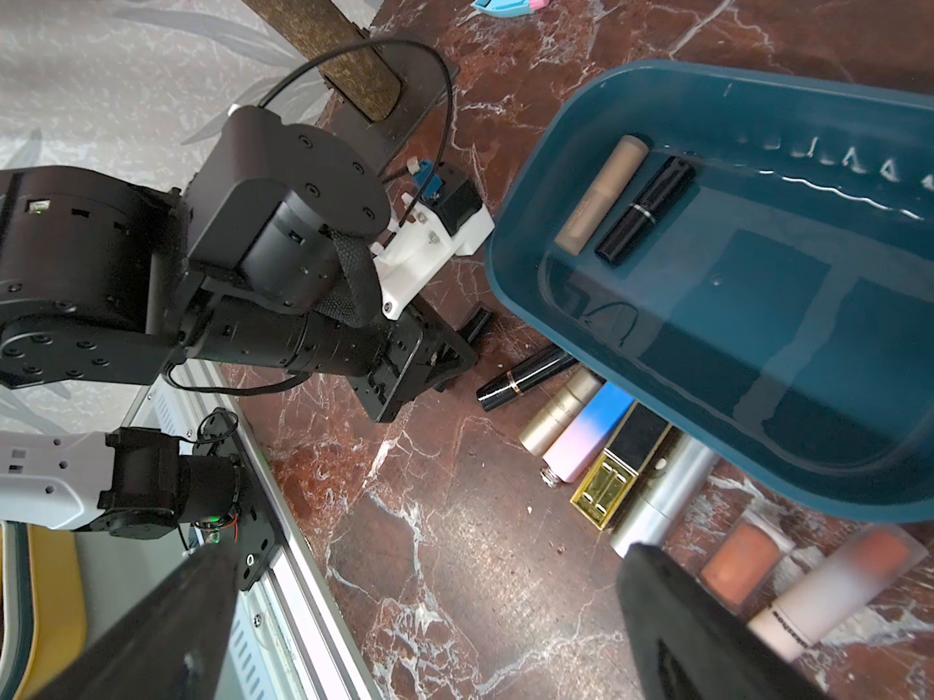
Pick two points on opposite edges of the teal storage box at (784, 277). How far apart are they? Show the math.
Physical span: about 17.8 cm
Opposite edges: (756, 479), (813, 80)
Span in the image = sqrt((813 - 756)^2 + (479 - 80)^2) = 403 px
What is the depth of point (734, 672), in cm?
6.1
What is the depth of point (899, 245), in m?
0.226
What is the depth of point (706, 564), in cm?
23.0
